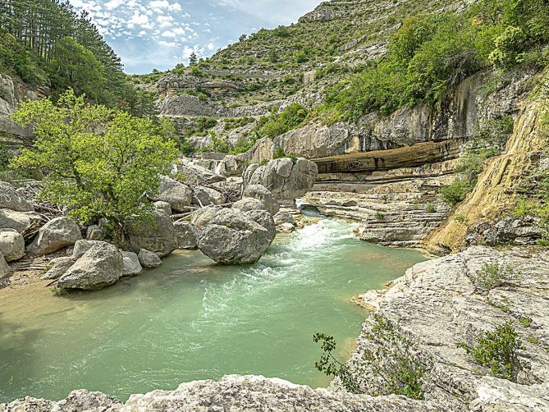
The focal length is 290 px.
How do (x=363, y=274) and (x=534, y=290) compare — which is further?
(x=363, y=274)

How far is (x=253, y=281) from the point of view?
35.2 ft

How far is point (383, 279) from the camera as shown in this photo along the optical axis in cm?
1084

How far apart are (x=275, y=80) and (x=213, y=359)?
3123 inches

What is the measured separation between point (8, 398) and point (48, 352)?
1.35m

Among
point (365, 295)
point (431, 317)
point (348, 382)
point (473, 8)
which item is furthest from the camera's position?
point (473, 8)

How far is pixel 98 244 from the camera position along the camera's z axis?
1013cm

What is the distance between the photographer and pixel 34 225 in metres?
12.2

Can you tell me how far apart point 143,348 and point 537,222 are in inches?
478

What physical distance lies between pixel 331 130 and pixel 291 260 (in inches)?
751

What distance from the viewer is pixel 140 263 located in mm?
11656

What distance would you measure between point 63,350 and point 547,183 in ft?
47.5

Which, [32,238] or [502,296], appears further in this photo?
[32,238]

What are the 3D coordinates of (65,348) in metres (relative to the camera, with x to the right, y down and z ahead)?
(-4.67, 3.16, 6.39)

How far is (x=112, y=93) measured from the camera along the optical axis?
45.7m

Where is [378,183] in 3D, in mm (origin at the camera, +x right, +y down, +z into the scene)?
(9229, -2073, 26473)

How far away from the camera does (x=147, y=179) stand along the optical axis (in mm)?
12041

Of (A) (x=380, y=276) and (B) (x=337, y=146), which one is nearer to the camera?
(A) (x=380, y=276)

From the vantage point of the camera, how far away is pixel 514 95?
16.0m

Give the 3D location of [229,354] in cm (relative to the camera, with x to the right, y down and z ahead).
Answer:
(-98, 314, 631)

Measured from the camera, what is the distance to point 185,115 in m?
69.0

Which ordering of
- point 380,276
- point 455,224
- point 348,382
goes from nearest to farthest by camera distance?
point 348,382 < point 380,276 < point 455,224

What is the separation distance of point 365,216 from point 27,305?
18949 millimetres
